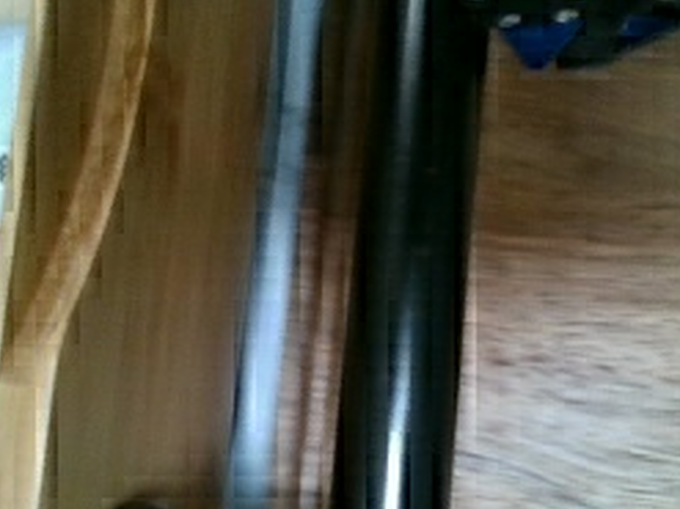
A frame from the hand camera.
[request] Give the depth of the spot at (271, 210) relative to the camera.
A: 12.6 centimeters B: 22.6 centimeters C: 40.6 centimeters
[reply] B
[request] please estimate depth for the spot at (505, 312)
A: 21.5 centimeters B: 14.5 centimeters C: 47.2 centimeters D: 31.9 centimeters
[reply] A
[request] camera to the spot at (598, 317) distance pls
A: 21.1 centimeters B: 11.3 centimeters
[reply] A
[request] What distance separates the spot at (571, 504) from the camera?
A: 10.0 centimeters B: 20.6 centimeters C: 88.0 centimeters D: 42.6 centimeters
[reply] B
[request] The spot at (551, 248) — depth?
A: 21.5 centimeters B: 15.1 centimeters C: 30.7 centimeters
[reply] A
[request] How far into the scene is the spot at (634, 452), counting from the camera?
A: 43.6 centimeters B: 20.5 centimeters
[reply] B
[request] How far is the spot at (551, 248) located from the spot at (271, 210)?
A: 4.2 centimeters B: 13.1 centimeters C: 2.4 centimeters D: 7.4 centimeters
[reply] D
